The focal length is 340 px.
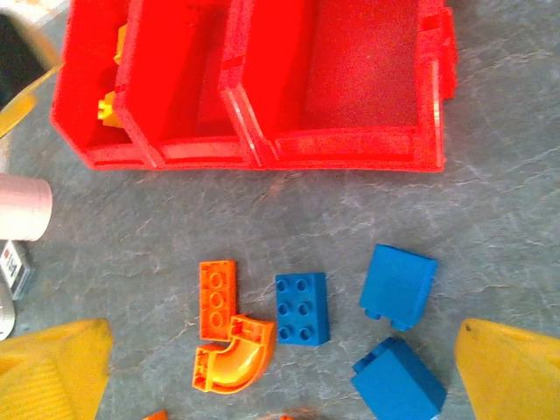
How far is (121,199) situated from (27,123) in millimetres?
322

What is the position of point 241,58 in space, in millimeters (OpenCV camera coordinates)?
(-26, -92, 210)

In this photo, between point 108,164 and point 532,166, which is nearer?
point 532,166

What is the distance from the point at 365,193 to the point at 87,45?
33.4cm

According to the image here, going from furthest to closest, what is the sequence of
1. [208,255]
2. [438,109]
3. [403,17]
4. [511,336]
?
[208,255] > [403,17] > [438,109] > [511,336]

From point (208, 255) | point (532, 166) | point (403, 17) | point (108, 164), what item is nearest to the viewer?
point (532, 166)

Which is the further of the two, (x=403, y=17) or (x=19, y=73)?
(x=403, y=17)

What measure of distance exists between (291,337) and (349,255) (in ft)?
0.228

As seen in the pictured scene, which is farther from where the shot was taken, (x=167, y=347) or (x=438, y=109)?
(x=167, y=347)

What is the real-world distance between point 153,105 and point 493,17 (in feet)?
0.854

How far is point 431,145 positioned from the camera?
0.181m

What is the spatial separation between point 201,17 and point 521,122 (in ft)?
0.962

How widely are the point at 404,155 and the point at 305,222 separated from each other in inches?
3.75

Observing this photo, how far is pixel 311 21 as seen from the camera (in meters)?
0.274

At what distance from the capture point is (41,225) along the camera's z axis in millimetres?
476

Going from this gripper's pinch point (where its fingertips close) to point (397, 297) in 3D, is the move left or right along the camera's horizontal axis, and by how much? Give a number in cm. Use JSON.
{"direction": "right", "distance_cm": 6.3}

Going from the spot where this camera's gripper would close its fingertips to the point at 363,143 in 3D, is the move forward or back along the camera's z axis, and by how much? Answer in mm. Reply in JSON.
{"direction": "forward", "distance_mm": 111}

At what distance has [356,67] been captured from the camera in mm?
256

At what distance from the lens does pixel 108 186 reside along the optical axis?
16.18 inches

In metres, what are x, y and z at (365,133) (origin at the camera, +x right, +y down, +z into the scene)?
(0.047, -0.043, 0.198)

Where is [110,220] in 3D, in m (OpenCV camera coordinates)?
(-0.204, 0.016, 0.401)

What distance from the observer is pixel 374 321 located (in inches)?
8.92

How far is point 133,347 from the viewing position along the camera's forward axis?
0.350 meters

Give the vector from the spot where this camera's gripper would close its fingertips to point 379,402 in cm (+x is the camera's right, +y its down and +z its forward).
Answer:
(5.3, 7.3, 9.5)

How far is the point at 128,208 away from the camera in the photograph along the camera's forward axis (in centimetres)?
38.5

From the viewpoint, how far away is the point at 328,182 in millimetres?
258

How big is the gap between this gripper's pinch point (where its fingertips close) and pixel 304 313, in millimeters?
144
